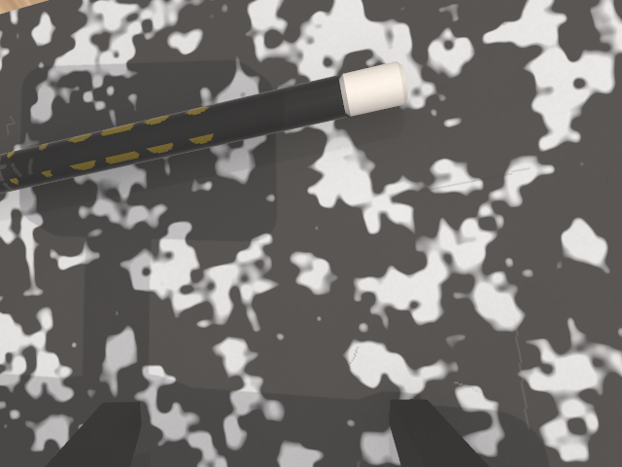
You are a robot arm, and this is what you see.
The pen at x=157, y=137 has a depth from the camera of 12.3 centimetres.
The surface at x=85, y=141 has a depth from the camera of 12.6 centimetres.
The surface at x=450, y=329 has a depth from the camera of 12.1 centimetres.
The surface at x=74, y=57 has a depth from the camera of 13.8 centimetres.
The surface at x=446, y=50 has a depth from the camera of 12.6 centimetres.
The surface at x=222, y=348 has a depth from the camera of 12.7 centimetres.
